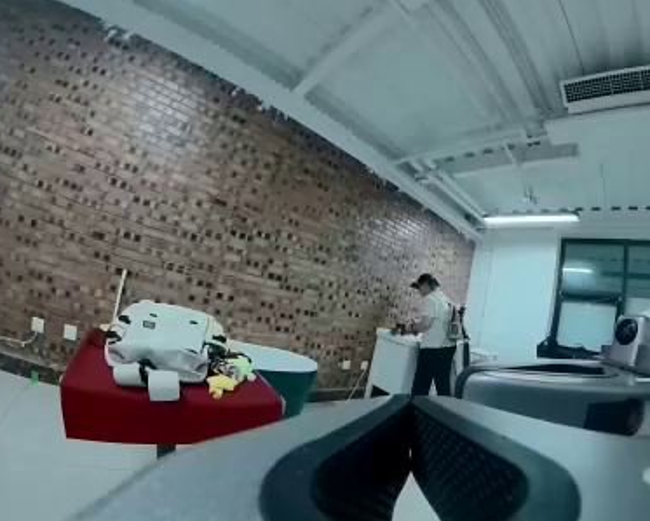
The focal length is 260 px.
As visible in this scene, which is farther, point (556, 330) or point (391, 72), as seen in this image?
point (556, 330)

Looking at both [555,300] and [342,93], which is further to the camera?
[555,300]

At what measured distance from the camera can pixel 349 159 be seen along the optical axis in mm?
2576

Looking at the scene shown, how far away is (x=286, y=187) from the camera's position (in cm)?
226.3

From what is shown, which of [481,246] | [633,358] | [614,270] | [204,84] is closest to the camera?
[633,358]

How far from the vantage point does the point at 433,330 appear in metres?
2.062

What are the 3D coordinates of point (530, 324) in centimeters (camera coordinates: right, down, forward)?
(277.2, 91.3, 281.9)

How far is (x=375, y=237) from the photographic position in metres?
2.767

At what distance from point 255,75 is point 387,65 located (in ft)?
3.592

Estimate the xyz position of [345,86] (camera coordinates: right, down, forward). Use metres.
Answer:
(0.114, -1.607, 2.216)

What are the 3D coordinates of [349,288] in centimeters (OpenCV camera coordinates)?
(23.6, 27.7, 262.6)

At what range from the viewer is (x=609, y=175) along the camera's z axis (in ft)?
5.286

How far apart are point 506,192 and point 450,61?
217.1cm

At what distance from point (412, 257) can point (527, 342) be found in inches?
81.17

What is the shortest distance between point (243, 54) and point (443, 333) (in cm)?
295.8

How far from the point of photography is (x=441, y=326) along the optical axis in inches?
80.18

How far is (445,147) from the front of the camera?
2169 millimetres

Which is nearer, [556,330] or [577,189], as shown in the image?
[577,189]

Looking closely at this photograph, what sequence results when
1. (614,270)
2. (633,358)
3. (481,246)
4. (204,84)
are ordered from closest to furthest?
(633,358), (204,84), (614,270), (481,246)

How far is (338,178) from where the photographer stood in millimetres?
2517

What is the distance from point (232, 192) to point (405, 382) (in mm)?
2307

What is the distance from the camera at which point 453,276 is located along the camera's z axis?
3.544 meters

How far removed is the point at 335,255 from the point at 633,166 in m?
3.113
